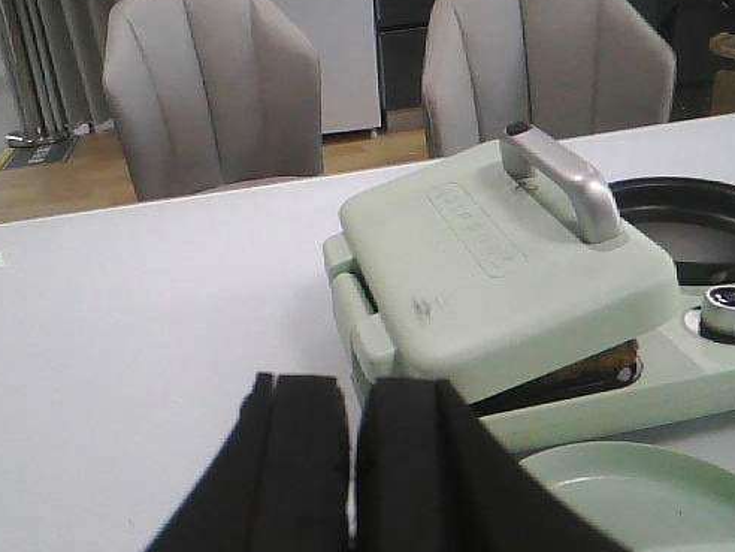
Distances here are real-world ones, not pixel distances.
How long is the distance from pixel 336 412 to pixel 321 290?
580 millimetres

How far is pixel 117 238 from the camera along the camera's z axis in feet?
2.71

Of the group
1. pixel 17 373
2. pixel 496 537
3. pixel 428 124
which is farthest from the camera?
pixel 428 124

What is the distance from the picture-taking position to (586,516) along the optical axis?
41.9 cm

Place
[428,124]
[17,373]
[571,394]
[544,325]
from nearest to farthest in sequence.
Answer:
[544,325] → [571,394] → [17,373] → [428,124]

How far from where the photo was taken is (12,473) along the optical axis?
49.8cm

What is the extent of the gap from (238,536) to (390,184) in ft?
1.74

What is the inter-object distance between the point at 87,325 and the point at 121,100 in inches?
39.52

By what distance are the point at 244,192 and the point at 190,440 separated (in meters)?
0.47

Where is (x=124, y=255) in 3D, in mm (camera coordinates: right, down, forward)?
(-261, -23, 788)

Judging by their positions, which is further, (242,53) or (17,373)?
(242,53)

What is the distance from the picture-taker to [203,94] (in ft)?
5.62

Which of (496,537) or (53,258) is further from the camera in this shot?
(53,258)

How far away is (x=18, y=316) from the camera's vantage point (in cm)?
68.9

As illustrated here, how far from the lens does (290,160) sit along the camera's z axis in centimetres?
178.8

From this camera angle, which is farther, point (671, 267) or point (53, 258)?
point (53, 258)

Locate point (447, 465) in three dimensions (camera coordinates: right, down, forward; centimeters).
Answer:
(1.0, 2.4, 9.4)

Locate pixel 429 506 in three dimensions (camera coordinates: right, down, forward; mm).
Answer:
(7, 27, 88)

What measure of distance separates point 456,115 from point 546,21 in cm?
26.6

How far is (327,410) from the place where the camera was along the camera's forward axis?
4.07 inches

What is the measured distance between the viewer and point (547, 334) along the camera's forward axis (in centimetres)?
40.3

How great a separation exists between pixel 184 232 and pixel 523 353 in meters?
0.52

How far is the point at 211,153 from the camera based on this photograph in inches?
69.19
